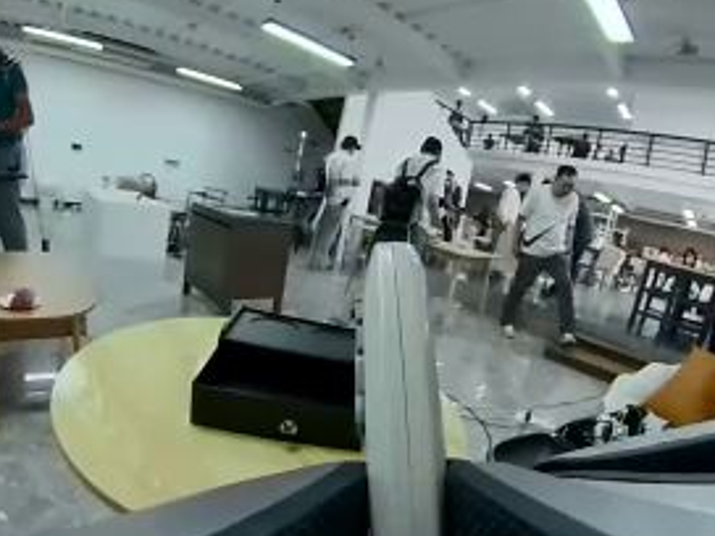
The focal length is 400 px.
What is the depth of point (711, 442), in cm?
9.8
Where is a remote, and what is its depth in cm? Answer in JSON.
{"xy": [400, 403], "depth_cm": 10.3}
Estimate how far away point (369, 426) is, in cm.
10.2
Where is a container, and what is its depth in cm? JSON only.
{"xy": [277, 382], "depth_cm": 61.3}
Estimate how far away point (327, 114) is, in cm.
554.4
